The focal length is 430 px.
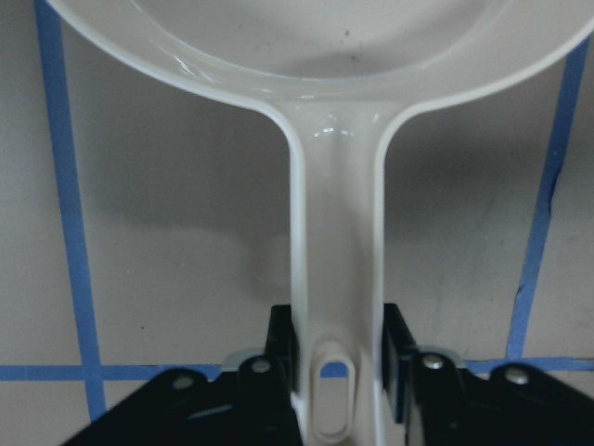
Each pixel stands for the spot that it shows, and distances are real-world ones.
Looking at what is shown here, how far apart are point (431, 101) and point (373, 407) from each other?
110 millimetres

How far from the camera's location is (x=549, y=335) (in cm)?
25.1

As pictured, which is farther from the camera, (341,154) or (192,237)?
(192,237)

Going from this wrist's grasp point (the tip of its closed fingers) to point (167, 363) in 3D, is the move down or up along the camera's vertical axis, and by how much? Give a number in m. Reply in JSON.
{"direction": "down", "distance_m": 0.039}

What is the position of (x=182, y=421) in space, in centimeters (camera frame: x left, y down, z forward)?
(2.7, 4.4, 9.6)

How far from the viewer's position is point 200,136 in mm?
203

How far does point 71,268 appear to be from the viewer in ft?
0.712

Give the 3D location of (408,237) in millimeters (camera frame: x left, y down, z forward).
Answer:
(-54, 8, 226)

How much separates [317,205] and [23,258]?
15.4 cm

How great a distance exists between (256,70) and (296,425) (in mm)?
155

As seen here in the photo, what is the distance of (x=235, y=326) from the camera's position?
0.234m

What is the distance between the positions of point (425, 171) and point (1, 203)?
0.673 ft

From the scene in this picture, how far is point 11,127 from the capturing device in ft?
0.641

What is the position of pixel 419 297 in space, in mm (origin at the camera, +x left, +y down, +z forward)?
(-62, 41, 237)

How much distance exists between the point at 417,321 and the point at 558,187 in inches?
4.01

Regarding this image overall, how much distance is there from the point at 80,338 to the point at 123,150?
10.5 centimetres

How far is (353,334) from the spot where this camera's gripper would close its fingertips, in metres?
0.007

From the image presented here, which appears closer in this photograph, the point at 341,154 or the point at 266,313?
the point at 341,154

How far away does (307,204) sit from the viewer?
16.3 centimetres

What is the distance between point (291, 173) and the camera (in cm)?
15.9

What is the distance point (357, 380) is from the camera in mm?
160

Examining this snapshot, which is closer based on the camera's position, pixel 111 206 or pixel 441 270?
pixel 111 206

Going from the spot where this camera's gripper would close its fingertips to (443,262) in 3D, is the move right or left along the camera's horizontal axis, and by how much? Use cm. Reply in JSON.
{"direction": "right", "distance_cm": 6.2}

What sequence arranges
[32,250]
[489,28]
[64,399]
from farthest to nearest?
[64,399], [32,250], [489,28]

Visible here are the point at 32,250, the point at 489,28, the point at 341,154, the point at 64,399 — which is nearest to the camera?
the point at 341,154

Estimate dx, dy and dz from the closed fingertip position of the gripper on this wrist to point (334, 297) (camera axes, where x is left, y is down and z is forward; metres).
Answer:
(0.000, -0.010, 0.004)

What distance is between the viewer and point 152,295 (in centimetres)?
22.5
